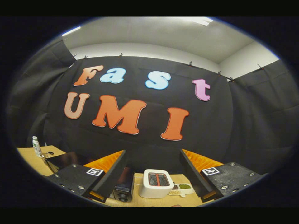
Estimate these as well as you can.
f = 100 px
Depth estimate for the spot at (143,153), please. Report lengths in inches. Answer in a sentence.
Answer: The spot at (143,153) appears at a camera distance of 26.0 in.
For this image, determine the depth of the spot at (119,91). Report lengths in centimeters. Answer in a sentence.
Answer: From the viewpoint of this photo, the spot at (119,91) is 79.5 cm away.
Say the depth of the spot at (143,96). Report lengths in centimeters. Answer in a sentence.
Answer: Measured from the camera, the spot at (143,96) is 78.3 cm away.
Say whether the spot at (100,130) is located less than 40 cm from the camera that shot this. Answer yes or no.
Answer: no
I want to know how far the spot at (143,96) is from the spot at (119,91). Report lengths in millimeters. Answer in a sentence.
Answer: Measured point to point, the spot at (143,96) and the spot at (119,91) are 200 mm apart.
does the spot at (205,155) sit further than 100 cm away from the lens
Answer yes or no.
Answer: no
